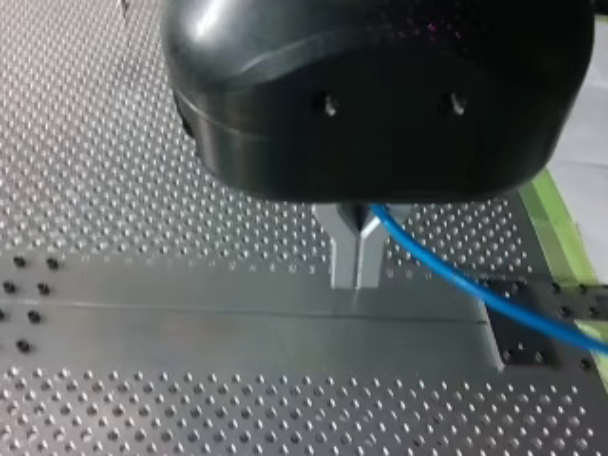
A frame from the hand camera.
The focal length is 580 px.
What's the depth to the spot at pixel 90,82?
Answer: ~0.760 meters
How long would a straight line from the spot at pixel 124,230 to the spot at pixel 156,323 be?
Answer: ~0.122 meters
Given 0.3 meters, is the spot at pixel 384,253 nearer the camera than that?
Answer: no
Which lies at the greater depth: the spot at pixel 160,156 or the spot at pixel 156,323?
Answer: the spot at pixel 160,156
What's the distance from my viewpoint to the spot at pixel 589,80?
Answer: ~0.936 meters
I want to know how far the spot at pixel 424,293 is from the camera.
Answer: ~0.571 meters
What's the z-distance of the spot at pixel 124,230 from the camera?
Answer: ~0.590 meters
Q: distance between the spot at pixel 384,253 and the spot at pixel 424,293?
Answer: ~0.062 meters
